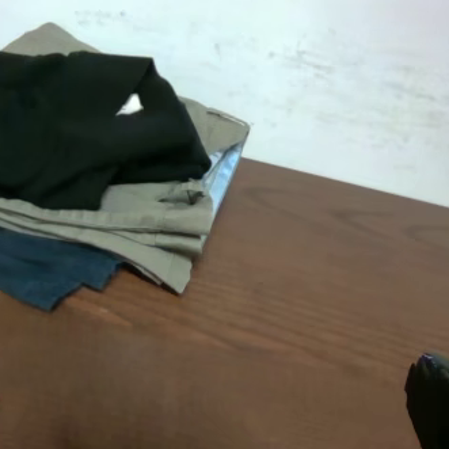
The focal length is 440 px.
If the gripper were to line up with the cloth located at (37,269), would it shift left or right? Looks like left.
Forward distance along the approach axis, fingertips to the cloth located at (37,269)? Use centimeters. Around 20.6 cm forward.
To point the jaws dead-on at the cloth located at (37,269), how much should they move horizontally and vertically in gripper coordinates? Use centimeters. It's 12.1 cm left and 10.1 cm down.
